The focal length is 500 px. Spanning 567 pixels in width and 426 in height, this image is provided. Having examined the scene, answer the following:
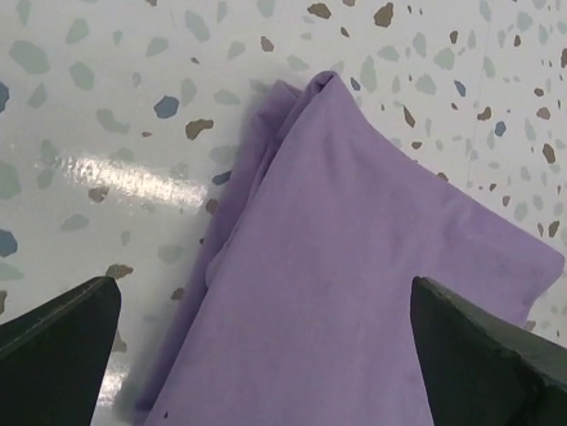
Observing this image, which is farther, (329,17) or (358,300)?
(329,17)

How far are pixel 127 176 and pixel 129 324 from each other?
8.3cm

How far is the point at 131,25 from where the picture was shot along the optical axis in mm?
286

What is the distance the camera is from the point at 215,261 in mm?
279

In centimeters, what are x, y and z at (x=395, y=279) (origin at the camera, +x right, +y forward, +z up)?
(7.4, 33.2, -4.4)

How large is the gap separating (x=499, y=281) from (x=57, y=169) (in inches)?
11.96

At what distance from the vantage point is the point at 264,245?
0.275 meters

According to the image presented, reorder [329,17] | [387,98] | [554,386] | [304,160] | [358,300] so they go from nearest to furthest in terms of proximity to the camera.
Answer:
[554,386] < [304,160] < [358,300] < [329,17] < [387,98]

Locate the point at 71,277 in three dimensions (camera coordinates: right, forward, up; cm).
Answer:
(-11.3, 26.8, -3.4)

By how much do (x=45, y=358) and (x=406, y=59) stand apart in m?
0.349

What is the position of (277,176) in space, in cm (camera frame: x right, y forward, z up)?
(-0.3, 27.5, 2.0)

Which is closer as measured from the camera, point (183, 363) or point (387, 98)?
point (183, 363)

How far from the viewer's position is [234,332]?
270 millimetres

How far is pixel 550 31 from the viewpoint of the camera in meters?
0.472

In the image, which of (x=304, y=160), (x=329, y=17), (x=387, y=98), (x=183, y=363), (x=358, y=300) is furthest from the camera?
(x=387, y=98)

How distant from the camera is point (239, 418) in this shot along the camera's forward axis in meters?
0.277

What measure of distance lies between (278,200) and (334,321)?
86mm

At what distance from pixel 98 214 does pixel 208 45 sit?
0.122 meters

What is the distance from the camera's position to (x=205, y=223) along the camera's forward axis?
0.997ft

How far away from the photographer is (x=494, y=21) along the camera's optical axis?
433mm

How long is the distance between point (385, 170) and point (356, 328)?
0.101 m

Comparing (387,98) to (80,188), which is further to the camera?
(387,98)

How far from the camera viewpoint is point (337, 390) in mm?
311
